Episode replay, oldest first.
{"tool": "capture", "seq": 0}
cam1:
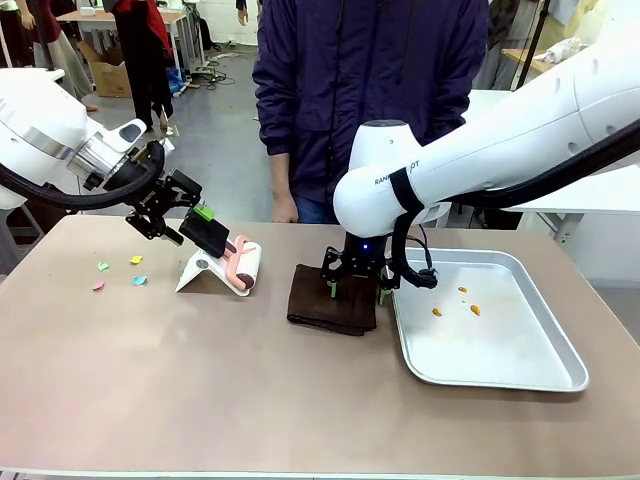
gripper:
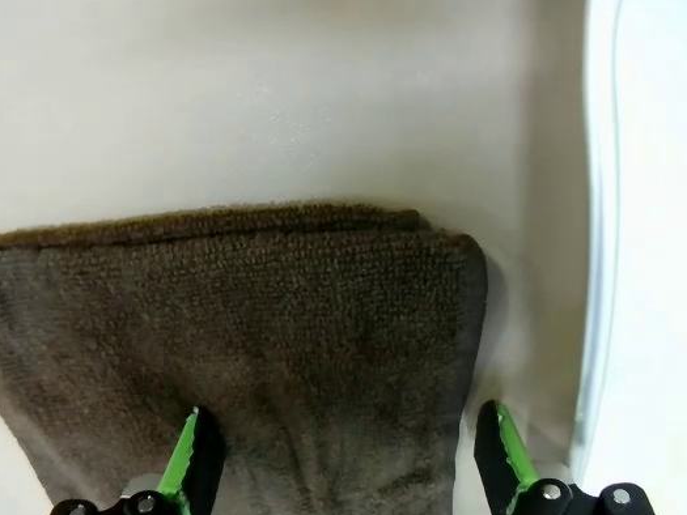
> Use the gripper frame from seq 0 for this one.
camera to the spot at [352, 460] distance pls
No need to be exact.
Approx. 14 cm.
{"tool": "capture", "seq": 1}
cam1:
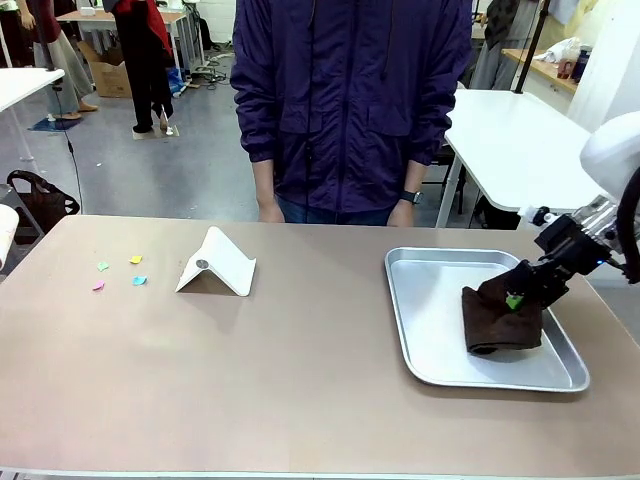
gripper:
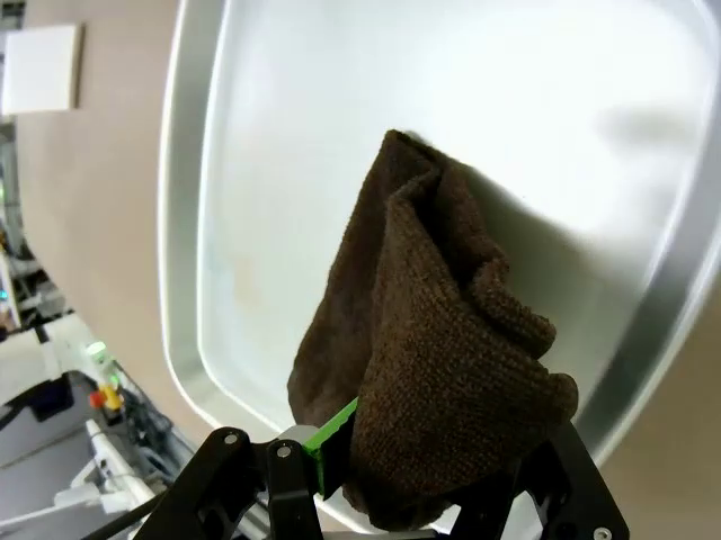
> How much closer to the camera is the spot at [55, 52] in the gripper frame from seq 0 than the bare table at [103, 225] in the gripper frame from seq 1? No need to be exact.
30 cm.
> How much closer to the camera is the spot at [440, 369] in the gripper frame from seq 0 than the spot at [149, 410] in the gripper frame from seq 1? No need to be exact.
66 cm.
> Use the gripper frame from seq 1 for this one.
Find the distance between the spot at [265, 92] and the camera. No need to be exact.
Approx. 22 cm.
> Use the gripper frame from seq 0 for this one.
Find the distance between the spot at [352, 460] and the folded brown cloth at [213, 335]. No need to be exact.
Approx. 6 cm.
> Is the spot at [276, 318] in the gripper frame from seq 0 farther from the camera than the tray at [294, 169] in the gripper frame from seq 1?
No.
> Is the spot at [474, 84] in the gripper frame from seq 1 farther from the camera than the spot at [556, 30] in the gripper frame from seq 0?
Yes.
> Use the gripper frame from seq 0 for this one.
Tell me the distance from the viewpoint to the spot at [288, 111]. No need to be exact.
Approx. 11 cm.
